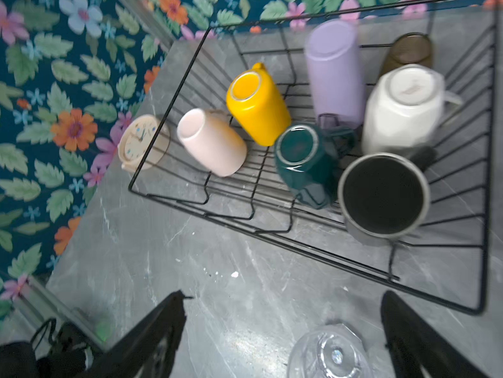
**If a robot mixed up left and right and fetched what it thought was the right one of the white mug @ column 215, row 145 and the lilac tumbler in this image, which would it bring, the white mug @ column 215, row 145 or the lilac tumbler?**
The white mug

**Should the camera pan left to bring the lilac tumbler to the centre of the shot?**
No

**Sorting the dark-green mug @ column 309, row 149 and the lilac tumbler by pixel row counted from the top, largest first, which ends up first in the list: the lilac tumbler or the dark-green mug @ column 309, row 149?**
The dark-green mug

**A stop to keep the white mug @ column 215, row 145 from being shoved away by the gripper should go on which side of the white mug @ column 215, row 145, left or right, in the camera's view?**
Left

